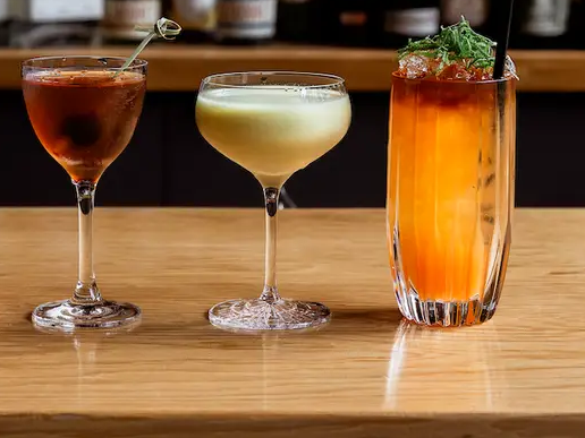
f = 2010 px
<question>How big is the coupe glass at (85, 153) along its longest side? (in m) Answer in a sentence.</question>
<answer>That's around 0.16 m.</answer>
